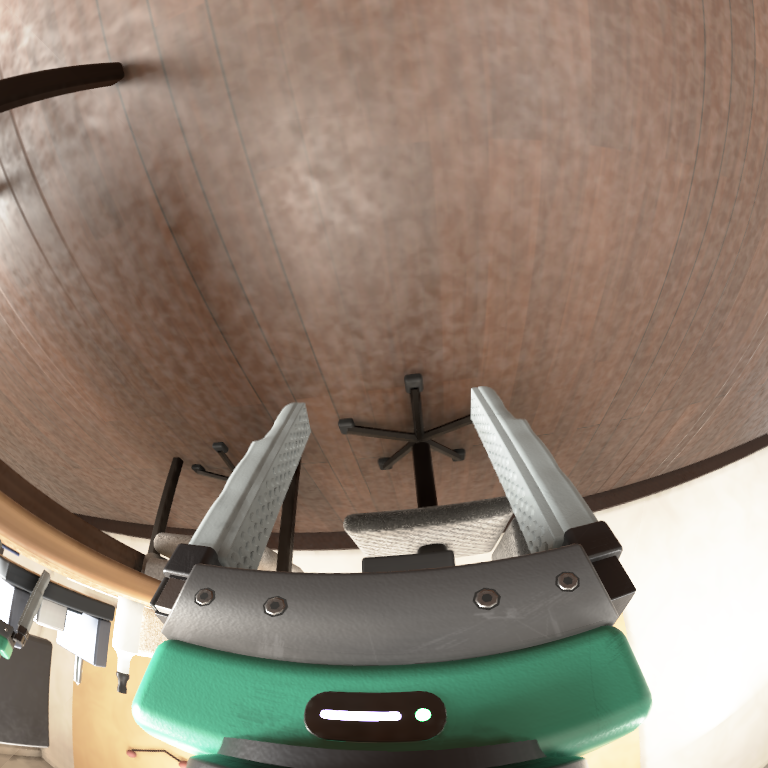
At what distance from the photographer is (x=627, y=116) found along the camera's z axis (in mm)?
488

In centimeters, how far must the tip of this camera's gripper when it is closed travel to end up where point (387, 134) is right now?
67.3

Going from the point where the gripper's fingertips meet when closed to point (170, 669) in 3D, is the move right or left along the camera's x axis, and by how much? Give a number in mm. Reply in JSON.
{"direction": "left", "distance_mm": 37}

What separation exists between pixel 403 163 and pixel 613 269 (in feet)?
2.211

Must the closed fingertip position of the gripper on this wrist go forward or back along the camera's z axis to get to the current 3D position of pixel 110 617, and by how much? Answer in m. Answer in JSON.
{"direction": "forward", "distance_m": 0.174}

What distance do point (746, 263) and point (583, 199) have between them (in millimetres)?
890

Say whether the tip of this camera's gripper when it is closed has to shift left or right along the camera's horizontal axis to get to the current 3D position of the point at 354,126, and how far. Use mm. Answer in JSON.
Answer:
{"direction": "left", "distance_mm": 63}

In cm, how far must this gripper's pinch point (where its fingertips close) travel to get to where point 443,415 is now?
114.7

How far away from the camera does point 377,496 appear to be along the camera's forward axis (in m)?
1.813

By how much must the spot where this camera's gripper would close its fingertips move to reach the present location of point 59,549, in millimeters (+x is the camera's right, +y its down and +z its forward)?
(-429, 204, 100)

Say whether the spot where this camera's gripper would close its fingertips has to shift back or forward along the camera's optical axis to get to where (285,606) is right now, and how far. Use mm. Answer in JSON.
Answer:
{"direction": "back", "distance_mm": 118}

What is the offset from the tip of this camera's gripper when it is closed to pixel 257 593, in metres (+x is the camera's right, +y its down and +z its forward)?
(-0.026, 0.026, -0.115)

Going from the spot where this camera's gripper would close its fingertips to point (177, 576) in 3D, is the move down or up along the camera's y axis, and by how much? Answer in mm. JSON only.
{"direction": "down", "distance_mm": 34}

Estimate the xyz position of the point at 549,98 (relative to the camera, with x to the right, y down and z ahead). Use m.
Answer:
(0.356, -0.614, 0.496)

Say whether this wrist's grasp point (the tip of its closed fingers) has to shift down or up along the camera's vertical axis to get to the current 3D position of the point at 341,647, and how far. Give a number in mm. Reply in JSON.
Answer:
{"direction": "down", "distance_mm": 28}

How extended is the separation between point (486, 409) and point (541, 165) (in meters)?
0.771

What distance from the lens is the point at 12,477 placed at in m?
0.567

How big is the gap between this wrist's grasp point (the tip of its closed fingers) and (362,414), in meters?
1.102

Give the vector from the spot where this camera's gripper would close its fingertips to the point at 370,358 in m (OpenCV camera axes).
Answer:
(-0.044, -0.092, 0.889)

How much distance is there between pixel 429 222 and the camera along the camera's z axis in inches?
29.10
